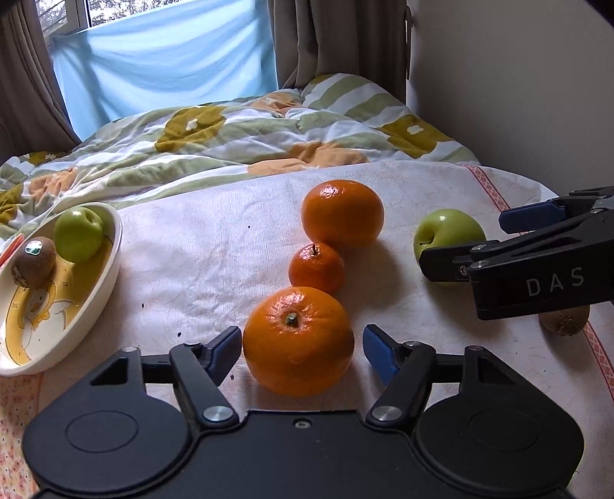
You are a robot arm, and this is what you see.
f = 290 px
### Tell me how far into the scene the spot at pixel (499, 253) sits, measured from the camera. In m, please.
0.088 m

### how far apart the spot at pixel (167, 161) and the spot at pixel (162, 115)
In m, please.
0.359 m

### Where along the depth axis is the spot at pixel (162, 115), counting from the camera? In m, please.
0.863 m

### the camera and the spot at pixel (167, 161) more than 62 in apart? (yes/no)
No

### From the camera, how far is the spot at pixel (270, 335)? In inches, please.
4.8 in

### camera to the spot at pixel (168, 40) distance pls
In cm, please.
92.7 cm

